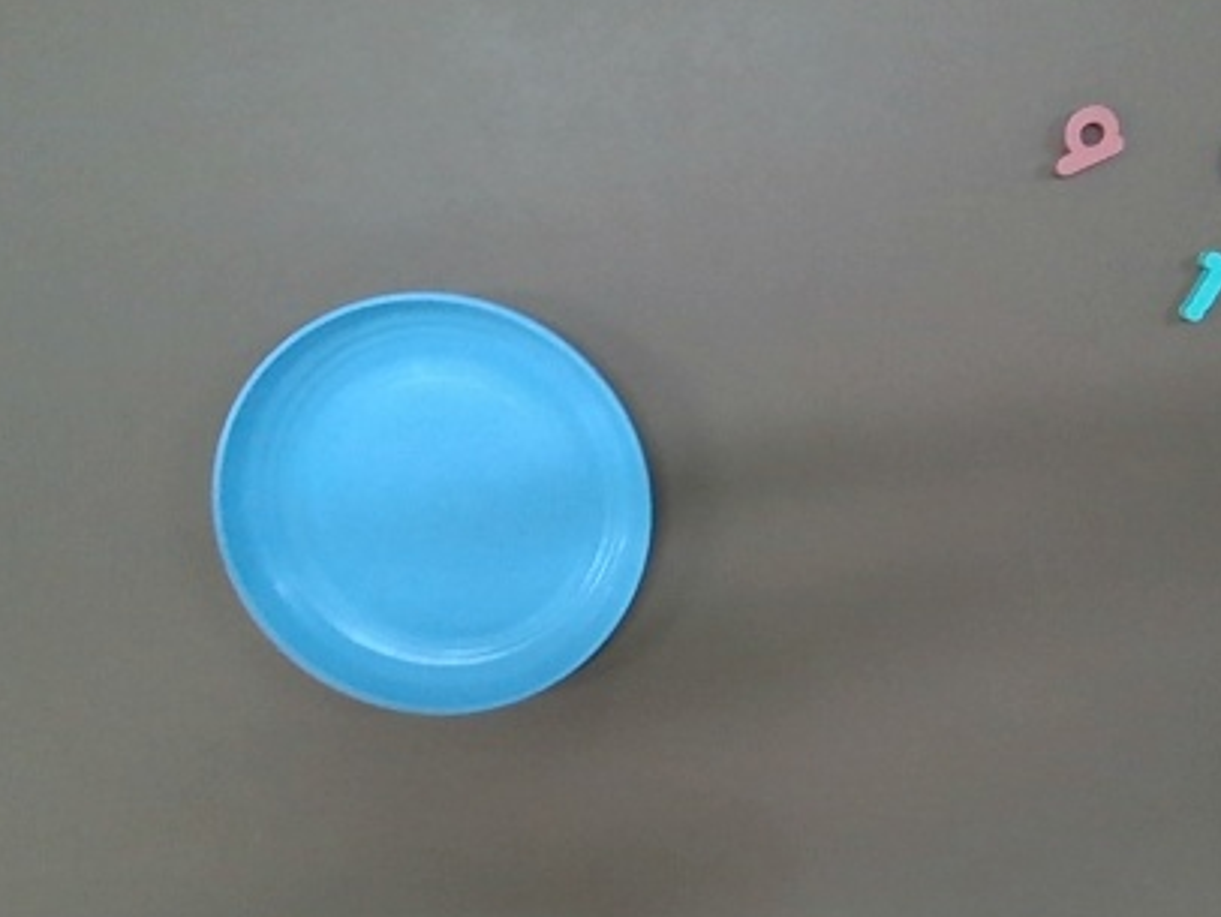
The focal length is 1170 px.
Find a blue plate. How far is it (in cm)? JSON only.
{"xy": [431, 479], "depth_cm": 54.5}
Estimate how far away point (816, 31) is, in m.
0.511
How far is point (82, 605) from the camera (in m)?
0.556
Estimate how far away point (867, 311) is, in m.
0.544
